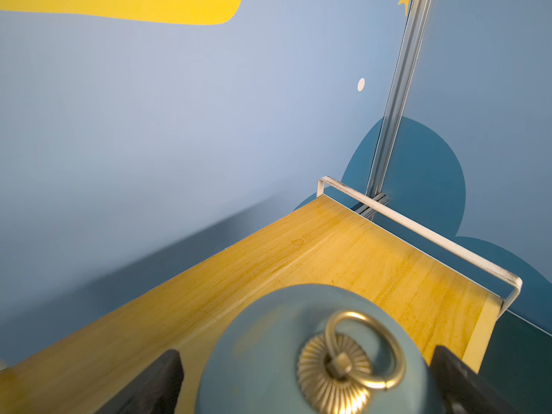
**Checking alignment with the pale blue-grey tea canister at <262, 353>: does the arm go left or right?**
left

